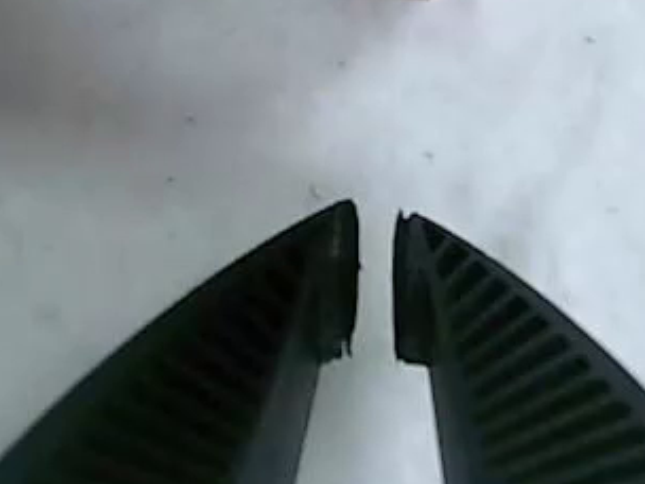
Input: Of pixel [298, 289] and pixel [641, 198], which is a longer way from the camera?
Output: The farther one is pixel [641, 198].
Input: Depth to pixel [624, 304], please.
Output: Its depth is about 6.3 inches.
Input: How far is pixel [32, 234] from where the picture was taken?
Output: Approximately 6.6 inches.
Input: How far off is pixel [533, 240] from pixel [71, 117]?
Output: I get 3.2 inches.
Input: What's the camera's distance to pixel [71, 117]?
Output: Somewhere near 6.6 inches.
